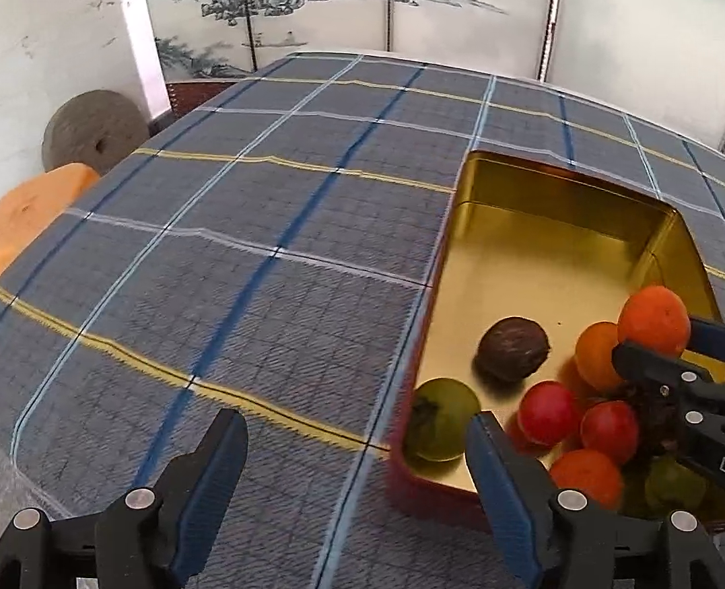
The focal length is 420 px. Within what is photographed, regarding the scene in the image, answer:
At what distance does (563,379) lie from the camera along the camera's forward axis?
211 millimetres

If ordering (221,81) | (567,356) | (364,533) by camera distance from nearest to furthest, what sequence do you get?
(364,533)
(567,356)
(221,81)

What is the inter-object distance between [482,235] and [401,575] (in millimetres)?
225

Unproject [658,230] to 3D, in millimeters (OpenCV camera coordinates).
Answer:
(230, -52, 260)

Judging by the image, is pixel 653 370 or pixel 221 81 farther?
pixel 221 81

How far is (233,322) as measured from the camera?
24.0 centimetres

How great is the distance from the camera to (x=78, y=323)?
0.24m

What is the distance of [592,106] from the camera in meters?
0.49

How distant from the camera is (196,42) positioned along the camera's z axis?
1.25 meters

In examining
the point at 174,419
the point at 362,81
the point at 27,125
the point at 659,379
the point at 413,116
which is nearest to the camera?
the point at 659,379

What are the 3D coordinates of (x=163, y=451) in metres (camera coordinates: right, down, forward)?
(-0.102, 0.080, 0.184)

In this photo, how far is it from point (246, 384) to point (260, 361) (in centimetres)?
1.6

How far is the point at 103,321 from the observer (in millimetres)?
240

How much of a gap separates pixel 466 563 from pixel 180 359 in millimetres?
186

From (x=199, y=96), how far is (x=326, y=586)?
1.72 m

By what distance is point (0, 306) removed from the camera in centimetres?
24.9

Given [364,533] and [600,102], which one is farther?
[600,102]

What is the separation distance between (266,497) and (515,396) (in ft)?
0.45

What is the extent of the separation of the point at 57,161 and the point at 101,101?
0.29 meters

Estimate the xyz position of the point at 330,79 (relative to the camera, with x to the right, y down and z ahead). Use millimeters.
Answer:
(-41, -289, 504)

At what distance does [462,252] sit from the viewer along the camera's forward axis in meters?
0.28

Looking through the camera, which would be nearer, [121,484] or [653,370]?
[653,370]

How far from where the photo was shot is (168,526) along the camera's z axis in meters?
0.06
